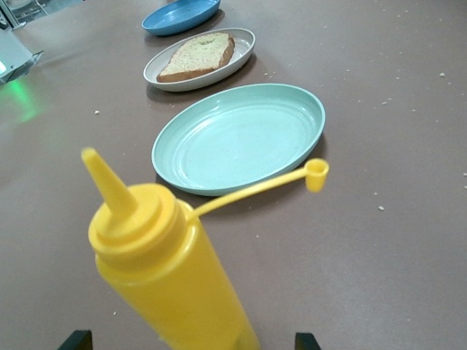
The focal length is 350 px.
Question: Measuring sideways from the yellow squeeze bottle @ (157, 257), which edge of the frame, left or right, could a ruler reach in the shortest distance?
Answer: left

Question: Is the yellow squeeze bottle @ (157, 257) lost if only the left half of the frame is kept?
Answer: no

